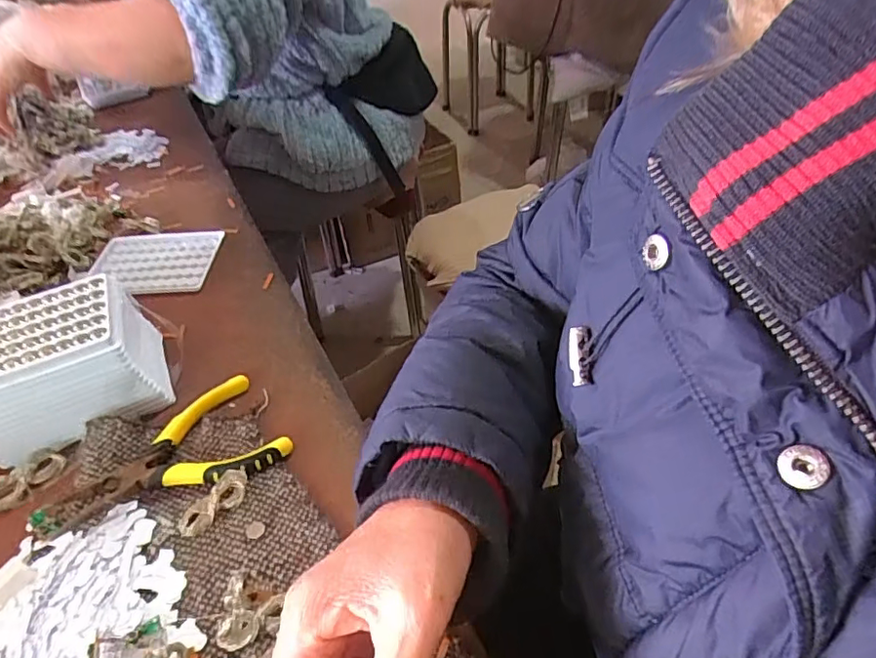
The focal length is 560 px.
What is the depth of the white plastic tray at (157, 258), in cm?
58.4
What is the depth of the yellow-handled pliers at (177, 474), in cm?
39.8
